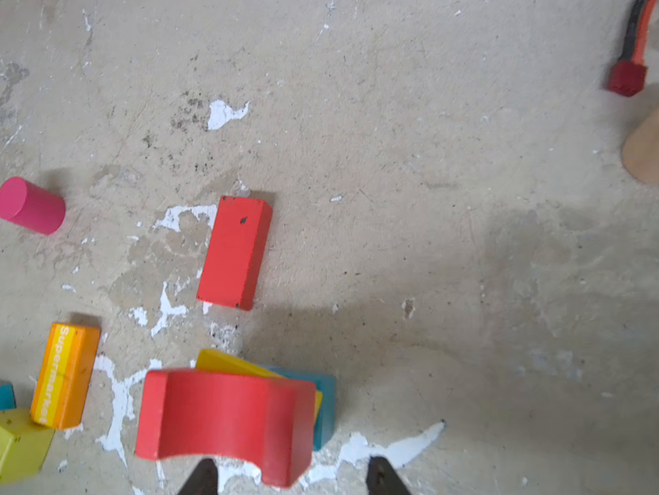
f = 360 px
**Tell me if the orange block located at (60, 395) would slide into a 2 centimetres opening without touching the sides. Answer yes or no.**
No.

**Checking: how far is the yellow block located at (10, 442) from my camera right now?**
Roughly 20.7 centimetres.

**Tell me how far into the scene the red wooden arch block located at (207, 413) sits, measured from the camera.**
Roughly 14.1 centimetres.

